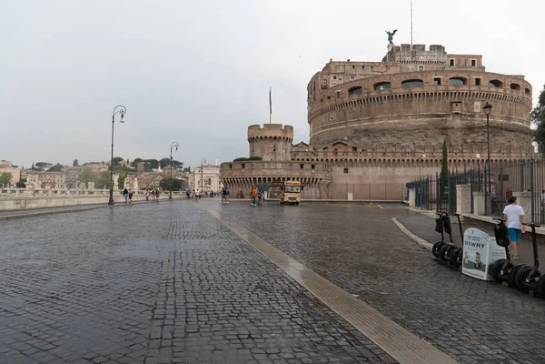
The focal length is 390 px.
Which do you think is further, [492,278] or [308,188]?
[308,188]

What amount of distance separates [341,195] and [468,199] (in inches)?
1539

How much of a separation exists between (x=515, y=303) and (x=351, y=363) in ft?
11.0

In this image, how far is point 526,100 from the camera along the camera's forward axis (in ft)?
218

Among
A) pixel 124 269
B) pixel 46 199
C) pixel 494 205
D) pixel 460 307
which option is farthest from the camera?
pixel 46 199

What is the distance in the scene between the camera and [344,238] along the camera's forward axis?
11.3 metres

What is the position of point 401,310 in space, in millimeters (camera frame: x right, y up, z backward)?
(1547, -1536, -4617)

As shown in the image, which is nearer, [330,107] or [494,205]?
[494,205]

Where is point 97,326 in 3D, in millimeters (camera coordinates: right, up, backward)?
(-1730, -1425, -3822)

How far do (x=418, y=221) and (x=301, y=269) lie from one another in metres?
11.2

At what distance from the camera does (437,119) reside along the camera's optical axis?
63.0 m

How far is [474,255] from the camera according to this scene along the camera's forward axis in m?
6.77

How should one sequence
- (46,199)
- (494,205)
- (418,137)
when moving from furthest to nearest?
(418,137) → (46,199) → (494,205)

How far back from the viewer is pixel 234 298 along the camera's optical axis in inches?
195

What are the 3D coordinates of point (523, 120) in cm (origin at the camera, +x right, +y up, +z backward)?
(4323, 1055, -6650)

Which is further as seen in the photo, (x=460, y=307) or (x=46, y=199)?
(x=46, y=199)

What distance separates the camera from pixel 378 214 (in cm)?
2303

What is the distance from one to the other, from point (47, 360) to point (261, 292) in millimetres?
2731

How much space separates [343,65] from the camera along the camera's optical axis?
79.6 meters

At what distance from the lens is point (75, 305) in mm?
4477

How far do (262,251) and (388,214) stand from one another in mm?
16126

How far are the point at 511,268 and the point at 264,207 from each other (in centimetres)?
2428

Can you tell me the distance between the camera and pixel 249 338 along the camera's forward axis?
11.9 ft
